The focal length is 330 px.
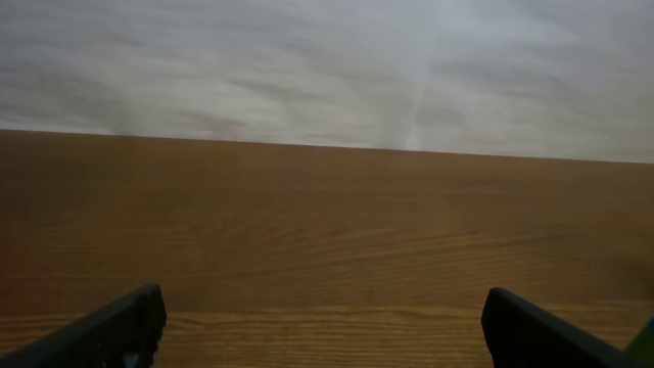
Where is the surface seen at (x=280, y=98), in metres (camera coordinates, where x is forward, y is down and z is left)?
(0.604, -0.157, 0.071)

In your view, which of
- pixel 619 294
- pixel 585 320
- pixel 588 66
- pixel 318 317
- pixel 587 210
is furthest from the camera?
pixel 588 66

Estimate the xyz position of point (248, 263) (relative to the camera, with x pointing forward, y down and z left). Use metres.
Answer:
(0.355, 0.084, 0.076)

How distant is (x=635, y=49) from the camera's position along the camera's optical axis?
0.612 m

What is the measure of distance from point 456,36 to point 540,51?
0.550 ft

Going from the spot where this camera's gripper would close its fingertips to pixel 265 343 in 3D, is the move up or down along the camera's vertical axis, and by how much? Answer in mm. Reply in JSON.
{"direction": "down", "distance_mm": 97}

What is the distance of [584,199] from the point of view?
0.565 meters

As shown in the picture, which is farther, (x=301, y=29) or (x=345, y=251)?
(x=301, y=29)

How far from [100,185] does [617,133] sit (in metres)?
0.980

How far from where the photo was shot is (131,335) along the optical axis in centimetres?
8.4

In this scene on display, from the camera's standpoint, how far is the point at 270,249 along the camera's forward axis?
376 millimetres

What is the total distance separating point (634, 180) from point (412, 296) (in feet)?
2.092

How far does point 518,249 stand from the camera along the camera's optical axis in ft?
1.387

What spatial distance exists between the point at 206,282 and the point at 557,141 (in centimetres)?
74.8

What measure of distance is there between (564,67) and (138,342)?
0.783 m

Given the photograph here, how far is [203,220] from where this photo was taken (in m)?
0.412

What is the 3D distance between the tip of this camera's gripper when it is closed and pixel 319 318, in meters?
0.224

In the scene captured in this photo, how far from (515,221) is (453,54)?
31.0cm

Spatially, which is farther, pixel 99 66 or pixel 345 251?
pixel 99 66

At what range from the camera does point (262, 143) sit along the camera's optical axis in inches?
25.04

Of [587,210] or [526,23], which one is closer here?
[587,210]

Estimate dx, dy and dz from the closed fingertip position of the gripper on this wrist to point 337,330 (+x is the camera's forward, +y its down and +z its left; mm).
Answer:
(197, 94, -16)

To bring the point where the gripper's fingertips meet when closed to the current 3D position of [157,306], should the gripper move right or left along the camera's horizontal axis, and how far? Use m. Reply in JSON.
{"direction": "left", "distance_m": 0.048}

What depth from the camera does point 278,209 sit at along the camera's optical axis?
1.471 feet

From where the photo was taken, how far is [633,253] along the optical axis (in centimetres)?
44.0

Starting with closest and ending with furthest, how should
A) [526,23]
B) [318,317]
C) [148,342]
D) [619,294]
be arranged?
1. [148,342]
2. [318,317]
3. [619,294]
4. [526,23]

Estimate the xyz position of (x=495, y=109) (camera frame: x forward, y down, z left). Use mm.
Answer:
(652, -148, -347)
